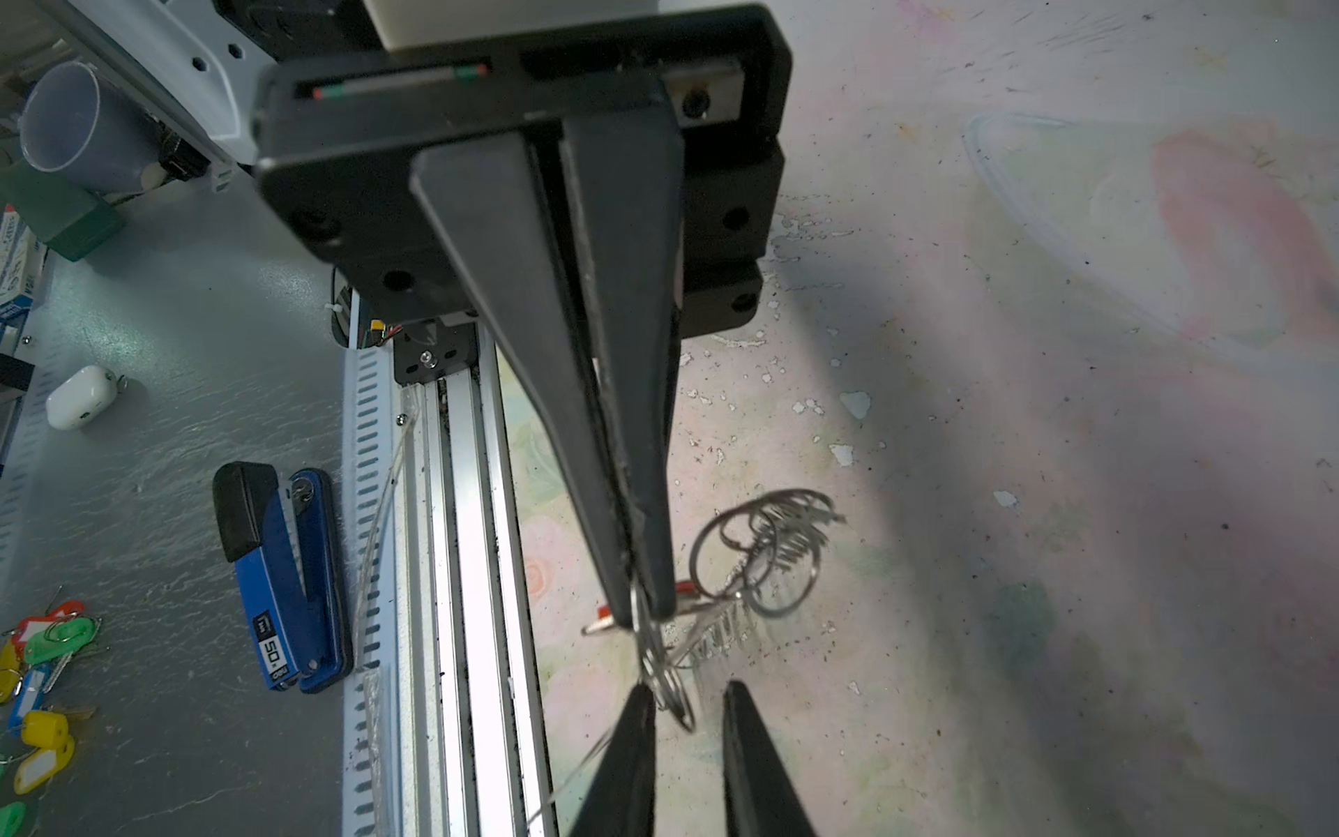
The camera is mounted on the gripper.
The longest measurement of the blue stapler is around 14.7 cm.
From where the picture was taken, the blue stapler is about 31.5 cm away.
